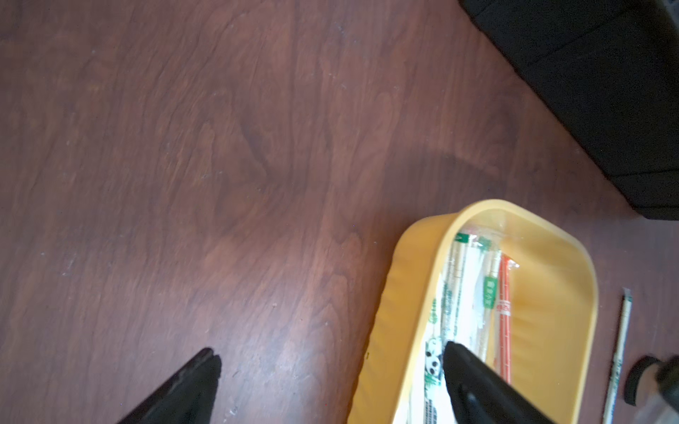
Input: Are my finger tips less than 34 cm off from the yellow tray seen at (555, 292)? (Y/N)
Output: Y
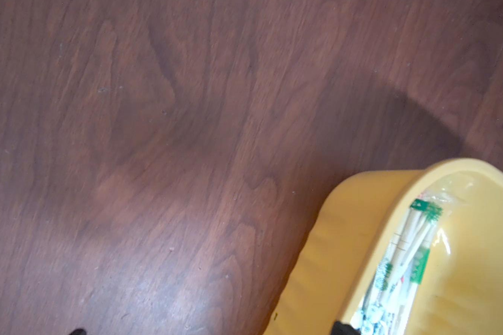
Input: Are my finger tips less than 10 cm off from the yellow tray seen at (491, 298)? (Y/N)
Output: N
